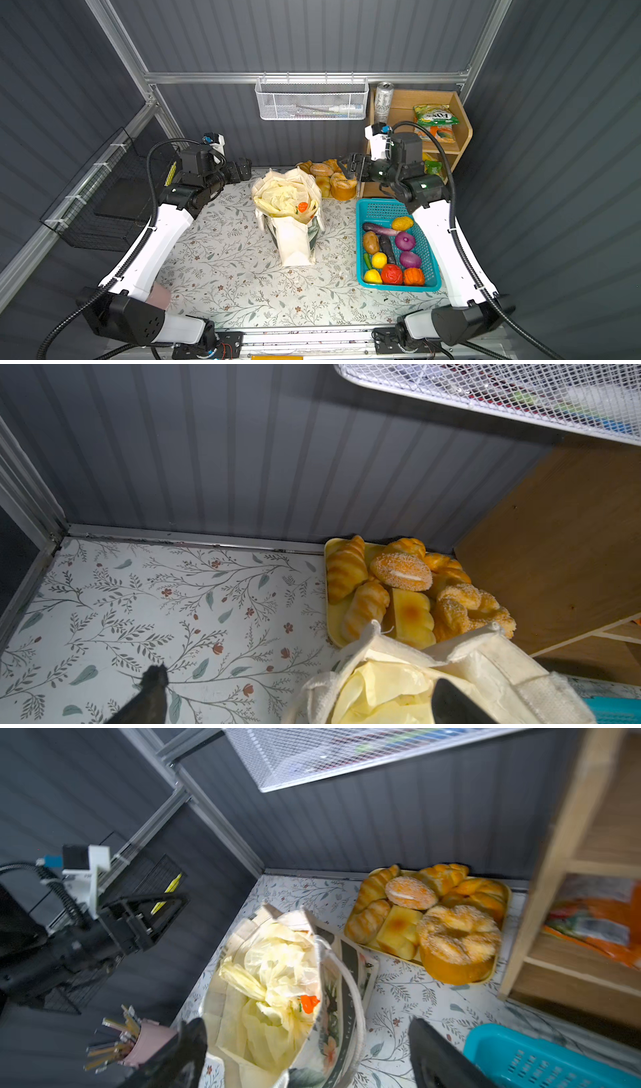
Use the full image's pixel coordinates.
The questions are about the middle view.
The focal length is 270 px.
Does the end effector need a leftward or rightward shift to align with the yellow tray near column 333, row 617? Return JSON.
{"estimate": "right"}

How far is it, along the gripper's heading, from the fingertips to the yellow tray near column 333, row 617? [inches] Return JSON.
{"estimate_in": 12.1}

